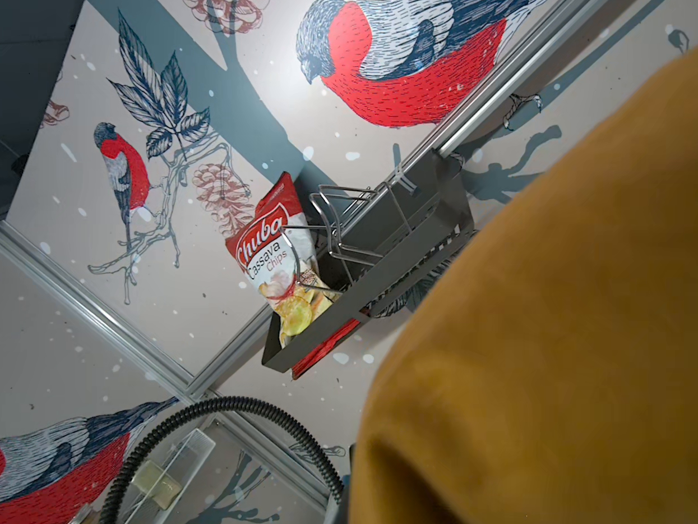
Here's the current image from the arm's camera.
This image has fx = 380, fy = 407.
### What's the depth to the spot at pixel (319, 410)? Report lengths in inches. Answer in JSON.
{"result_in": 37}

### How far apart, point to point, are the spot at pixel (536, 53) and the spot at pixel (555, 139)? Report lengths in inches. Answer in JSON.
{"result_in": 5}

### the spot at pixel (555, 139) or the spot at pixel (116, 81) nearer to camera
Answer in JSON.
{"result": "spot at pixel (555, 139)"}

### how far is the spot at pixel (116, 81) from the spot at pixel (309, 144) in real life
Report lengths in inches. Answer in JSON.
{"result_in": 14}

